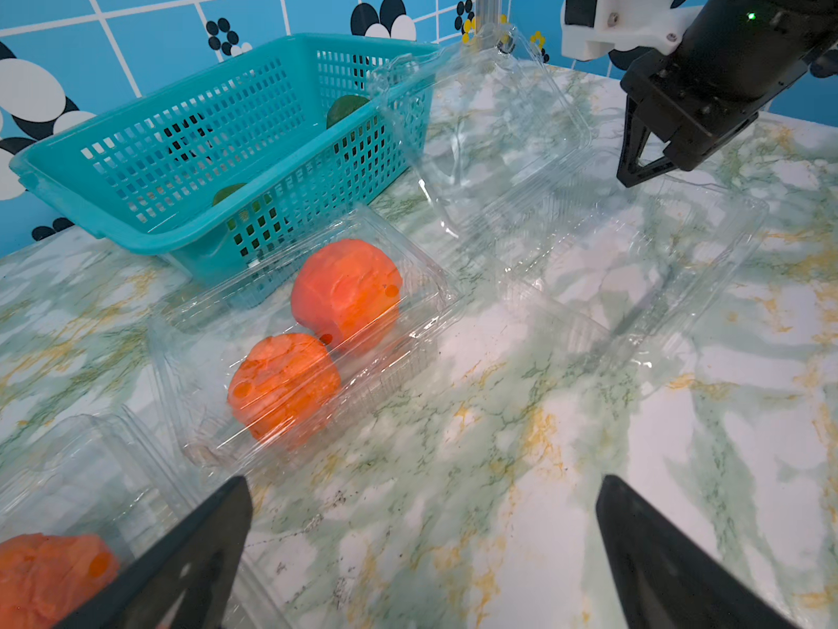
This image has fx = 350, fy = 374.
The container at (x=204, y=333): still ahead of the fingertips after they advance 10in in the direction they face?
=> no
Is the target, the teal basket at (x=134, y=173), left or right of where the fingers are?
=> I'd say left.
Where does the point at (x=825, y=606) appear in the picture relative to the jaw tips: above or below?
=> In the picture, the point at (x=825, y=606) is below the jaw tips.
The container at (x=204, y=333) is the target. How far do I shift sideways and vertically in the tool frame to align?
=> It's 17.9cm left and 7.6cm down in the gripper's frame.
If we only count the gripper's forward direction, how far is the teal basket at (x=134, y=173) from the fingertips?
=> 32.4cm from the fingertips.
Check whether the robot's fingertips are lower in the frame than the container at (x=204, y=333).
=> Yes.
